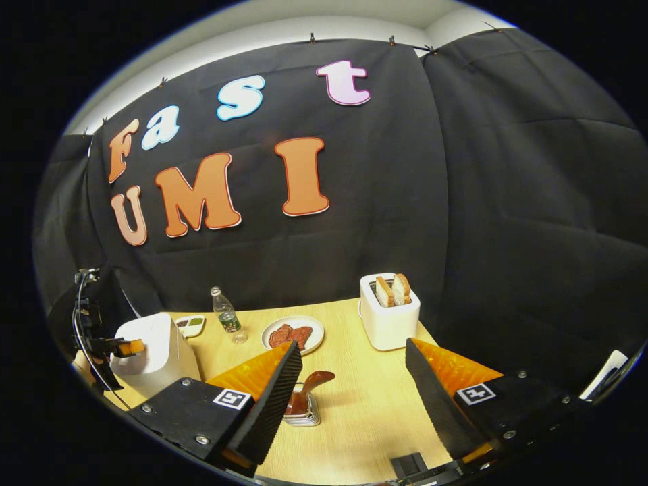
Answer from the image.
Distance from camera to the small divided dish @ (x=190, y=325): does it exceed 55 centimetres?
Answer: yes
the desk @ (x=360, y=412) or the spot at pixel (x=294, y=264) nearer to camera
Answer: the desk @ (x=360, y=412)
Find out if the spot at pixel (x=442, y=283) is farther than 200 centimetres from the camera
Answer: no
Is the spot at pixel (x=490, y=308) less than 40 centimetres away from where the picture was taken?
Answer: no
How far off is the spot at pixel (x=377, y=151) from whoever took this picture? A rough figure will do. Spell it out.
Answer: sixty-eight centimetres
